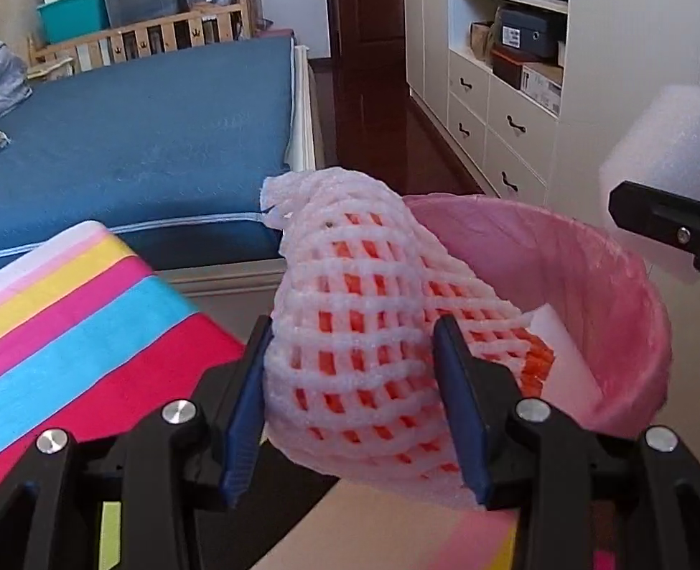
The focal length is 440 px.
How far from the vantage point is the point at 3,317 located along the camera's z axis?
28.7 cm

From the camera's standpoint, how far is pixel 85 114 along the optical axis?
3.687ft

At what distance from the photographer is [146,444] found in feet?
0.23

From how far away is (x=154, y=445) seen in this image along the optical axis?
6.9 centimetres

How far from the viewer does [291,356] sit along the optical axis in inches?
4.07

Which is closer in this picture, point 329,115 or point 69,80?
point 69,80

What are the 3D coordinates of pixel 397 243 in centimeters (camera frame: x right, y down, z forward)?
(1.2, -1.1, 11.5)

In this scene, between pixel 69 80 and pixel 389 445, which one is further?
pixel 69 80

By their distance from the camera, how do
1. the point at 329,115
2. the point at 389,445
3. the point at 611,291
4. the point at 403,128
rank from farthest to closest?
the point at 329,115 → the point at 403,128 → the point at 611,291 → the point at 389,445

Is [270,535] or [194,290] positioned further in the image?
[194,290]

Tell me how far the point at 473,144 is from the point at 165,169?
131.2 cm

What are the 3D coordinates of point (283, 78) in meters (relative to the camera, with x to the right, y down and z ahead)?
(-0.216, -0.646, 1.283)

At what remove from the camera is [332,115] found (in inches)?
105.80

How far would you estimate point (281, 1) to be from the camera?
3.19 meters

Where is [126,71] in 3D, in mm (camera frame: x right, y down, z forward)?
(-987, -890, 1585)

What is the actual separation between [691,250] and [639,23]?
806 millimetres

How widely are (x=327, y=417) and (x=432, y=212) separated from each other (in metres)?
0.27

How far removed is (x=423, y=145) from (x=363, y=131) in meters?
0.40

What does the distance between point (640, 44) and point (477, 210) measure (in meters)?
0.65

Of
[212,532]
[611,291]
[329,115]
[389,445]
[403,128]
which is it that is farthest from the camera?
[329,115]

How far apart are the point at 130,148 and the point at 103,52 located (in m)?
2.50

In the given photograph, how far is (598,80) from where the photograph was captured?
789mm

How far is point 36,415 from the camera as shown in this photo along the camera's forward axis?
0.731ft
